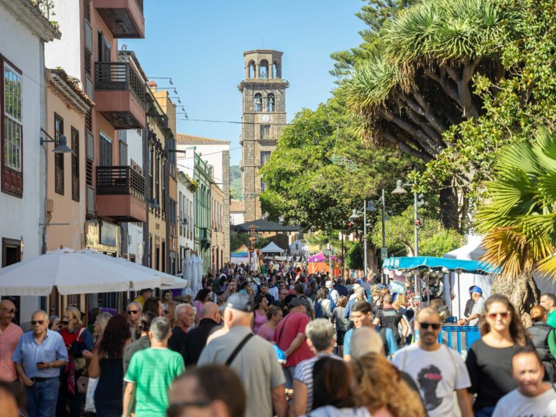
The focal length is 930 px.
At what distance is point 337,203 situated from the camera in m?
48.4

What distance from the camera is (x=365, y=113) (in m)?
26.9

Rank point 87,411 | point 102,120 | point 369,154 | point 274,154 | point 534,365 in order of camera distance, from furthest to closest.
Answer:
point 274,154 > point 369,154 > point 102,120 > point 87,411 > point 534,365

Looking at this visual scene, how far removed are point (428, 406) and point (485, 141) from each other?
12793mm

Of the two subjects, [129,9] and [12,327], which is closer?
[12,327]

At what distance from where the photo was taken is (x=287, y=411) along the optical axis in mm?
6722

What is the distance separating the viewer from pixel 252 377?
642cm

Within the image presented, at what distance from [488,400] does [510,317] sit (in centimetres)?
63

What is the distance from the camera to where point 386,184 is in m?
41.7

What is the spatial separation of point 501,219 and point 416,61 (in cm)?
1083

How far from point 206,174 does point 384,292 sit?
47245mm

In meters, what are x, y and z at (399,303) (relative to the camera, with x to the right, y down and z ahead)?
(2.08, 1.62, 15.81)

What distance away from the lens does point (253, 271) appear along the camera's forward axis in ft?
183

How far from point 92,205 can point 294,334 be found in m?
14.4

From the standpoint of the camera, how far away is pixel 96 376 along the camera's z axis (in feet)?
28.3

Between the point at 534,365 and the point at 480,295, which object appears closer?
the point at 534,365

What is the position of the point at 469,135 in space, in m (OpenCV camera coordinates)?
(3.95, -1.50, 19.10)

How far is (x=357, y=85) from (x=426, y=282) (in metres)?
6.28

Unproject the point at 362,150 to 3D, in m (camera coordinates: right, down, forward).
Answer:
(3.88, -2.65, 42.38)

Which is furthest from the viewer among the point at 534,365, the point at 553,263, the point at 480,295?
the point at 480,295

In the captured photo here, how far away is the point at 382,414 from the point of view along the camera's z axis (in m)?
4.94

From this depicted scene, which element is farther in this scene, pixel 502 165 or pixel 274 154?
pixel 274 154

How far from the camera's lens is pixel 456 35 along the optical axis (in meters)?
22.9
